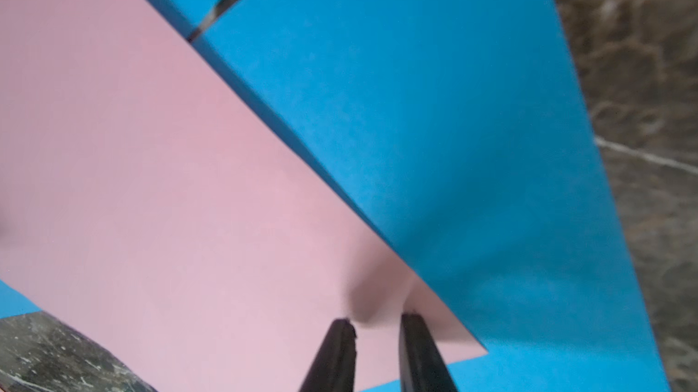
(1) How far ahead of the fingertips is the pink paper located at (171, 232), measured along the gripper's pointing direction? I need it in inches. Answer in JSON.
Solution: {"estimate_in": 0.6}
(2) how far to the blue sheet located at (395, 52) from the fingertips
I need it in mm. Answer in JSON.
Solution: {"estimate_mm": 78}
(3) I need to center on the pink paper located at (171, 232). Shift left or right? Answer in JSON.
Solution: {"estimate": "left"}
